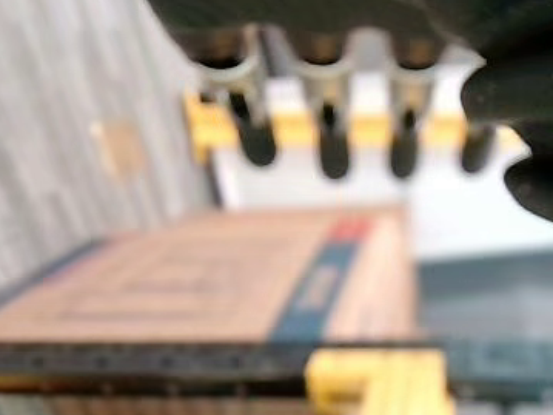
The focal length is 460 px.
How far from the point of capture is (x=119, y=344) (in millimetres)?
419

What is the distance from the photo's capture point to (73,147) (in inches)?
36.88

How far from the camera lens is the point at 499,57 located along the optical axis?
0.217 feet

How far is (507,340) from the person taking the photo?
0.332m

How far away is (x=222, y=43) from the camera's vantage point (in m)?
0.117

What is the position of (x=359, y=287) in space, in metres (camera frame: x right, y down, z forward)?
(0.114, 0.108, 0.617)

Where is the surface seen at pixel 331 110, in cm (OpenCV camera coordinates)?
(1.8, -3.0, 15.1)

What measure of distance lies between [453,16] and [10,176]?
87.8 centimetres

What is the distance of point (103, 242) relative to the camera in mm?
934

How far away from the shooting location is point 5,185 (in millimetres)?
819

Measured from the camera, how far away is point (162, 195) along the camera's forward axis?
3.653ft

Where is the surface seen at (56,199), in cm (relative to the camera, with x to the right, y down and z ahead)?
(-37.5, -0.8, 89.2)

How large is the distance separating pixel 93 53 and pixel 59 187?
28.4 centimetres

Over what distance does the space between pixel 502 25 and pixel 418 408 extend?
27.6 cm

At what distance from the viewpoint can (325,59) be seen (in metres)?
0.124
